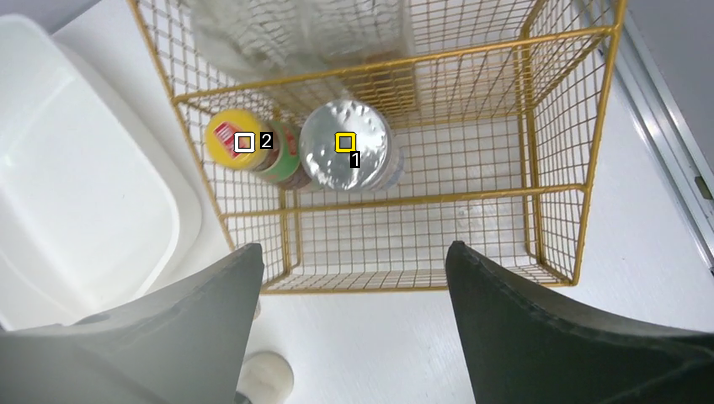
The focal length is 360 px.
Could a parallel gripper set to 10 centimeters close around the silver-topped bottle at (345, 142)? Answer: yes
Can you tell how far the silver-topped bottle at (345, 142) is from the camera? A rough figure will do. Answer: approx. 22 centimeters
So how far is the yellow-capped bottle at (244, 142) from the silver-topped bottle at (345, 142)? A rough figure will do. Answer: approx. 6 centimeters
